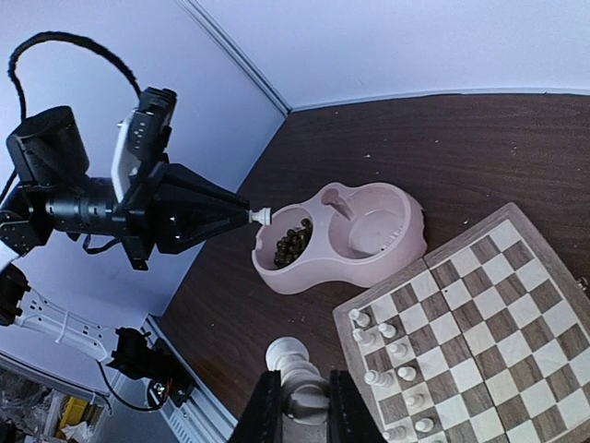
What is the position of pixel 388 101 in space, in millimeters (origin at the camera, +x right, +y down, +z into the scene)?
(200, -264, 652)

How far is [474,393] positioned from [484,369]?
27 millimetres

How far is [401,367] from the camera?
296 millimetres

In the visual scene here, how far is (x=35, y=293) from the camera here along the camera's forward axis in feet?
1.265

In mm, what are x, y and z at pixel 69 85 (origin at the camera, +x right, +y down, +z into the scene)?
(-517, -300, 528)

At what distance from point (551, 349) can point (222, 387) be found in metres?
0.492

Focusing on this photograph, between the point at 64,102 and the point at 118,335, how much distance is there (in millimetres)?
513

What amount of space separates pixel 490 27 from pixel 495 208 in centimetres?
31.7

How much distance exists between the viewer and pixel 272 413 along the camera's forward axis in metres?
0.070

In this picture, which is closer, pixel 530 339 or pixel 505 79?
pixel 530 339

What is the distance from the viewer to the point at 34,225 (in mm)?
227

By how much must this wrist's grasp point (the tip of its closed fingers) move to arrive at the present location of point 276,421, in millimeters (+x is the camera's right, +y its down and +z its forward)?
(-7, -4, -25)

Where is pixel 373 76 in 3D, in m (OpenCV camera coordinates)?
(0.169, -0.325, 0.651)

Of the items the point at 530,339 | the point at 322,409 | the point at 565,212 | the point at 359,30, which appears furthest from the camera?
the point at 359,30

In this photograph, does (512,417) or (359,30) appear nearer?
(512,417)

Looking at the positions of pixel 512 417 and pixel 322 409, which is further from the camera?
pixel 512 417

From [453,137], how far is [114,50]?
0.760 m

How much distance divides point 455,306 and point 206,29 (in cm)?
86.5

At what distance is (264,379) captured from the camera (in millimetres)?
84

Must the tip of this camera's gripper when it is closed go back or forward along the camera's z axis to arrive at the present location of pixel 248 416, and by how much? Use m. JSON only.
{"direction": "back", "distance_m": 0.026}

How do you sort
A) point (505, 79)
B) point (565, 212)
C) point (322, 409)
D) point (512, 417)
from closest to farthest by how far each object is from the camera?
point (322, 409)
point (512, 417)
point (565, 212)
point (505, 79)

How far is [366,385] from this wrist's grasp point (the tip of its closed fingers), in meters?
0.287

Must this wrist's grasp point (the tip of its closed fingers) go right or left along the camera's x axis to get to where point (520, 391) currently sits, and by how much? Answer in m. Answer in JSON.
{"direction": "right", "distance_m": 0.218}

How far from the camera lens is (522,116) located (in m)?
0.415

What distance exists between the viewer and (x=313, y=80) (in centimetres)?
77.0

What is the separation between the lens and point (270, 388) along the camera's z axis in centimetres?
8.0

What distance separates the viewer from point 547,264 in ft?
0.898
